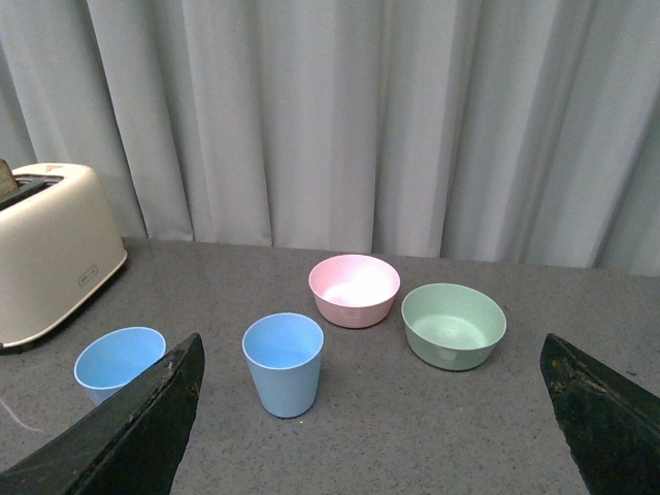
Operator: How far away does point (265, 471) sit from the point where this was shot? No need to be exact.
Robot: About 363 millimetres.
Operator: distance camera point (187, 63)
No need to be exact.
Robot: About 568 millimetres.
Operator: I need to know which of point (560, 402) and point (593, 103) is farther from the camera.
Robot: Point (593, 103).
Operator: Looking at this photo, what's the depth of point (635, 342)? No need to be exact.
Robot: About 504 millimetres.
